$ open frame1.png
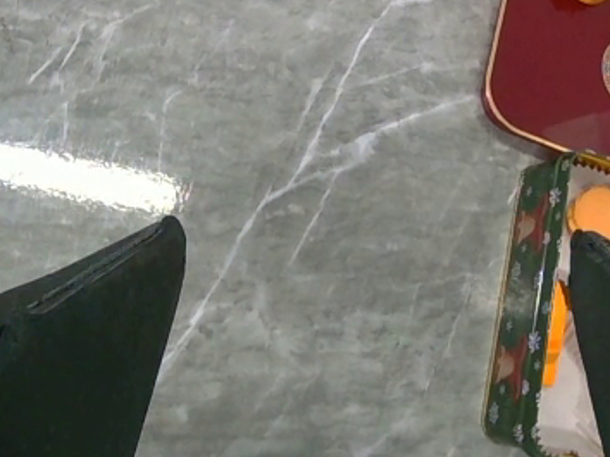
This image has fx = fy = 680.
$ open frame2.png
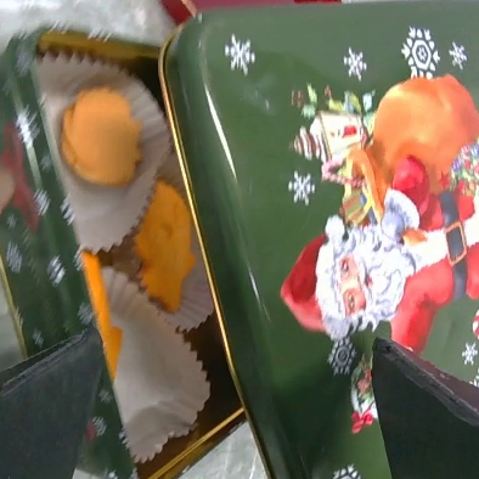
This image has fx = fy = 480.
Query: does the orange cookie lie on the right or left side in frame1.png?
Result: Right
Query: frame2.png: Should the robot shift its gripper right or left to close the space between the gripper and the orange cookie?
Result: Left
